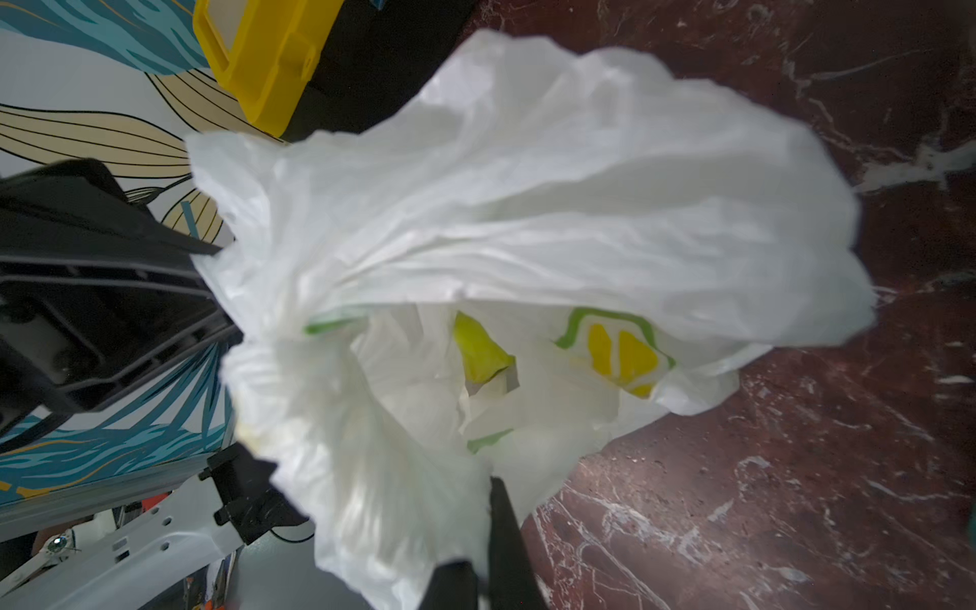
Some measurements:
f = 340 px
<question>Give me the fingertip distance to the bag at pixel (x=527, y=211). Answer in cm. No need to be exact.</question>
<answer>8 centimeters</answer>
